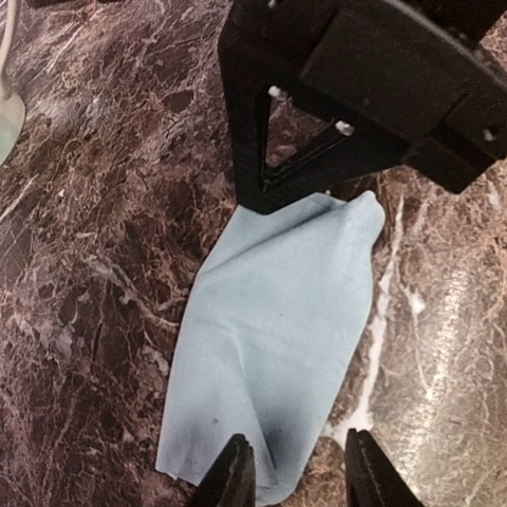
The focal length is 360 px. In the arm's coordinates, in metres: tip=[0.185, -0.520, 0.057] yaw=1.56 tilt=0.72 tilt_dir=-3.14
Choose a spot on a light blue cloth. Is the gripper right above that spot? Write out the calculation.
Light blue cloth: at (276, 316)
Going straight down, the gripper lands at: (301, 424)
Offset right in the image ≈ -0.009 m
Offset up in the image ≈ 0.043 m
Image right, in the arm's axes = (cos(yaw), sin(yaw)) = (cos(1.56), sin(1.56)) = (0.011, 1.000)
Image up, in the arm's axes = (-sin(yaw), cos(yaw)) = (-1.000, 0.011)
Move = offset right × image right + offset up × image up = -0.009 × (0.011, 1.000) + 0.043 × (-1.000, 0.011) = (-0.043, -0.009) m
New position = tip + move = (0.185, -0.520) + (-0.043, -0.009) = (0.142, -0.529) m
Distance to move = √((-0.043)² + (-0.009)²) = 0.044 m
Lined up (within 0.02 m)? 0.044 ≥ 0.02, so no
